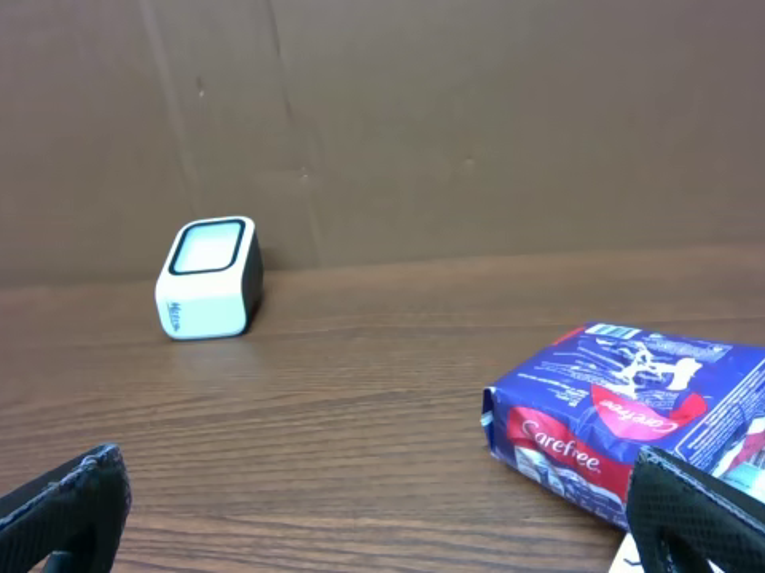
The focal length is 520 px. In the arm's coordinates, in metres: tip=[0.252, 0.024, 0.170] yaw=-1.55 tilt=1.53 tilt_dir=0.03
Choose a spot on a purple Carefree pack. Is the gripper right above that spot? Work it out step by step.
Purple Carefree pack: at (641, 416)
Going straight down, the gripper lands: below the image
Error right in the image ≈ 0.119 m
Error up in the image ≈ 0.133 m
Image right, in the arm's axes = (cos(yaw), sin(yaw)) = (cos(-1.55), sin(-1.55)) = (0.021, -1.000)
Image up, in the arm's axes = (-sin(yaw), cos(yaw)) = (1.000, 0.021)
Move = error right × image right + error up × image up = 0.119 × (0.021, -1.000) + 0.133 × (1.000, 0.021) = (0.135, -0.116) m
New position = tip + move = (0.252, 0.024) + (0.135, -0.116) = (0.387, -0.092) m
Distance to move = √(0.135² + (-0.116)²) = 0.178 m
Lined up (within 0.02 m)? 0.178 ≥ 0.02, so no
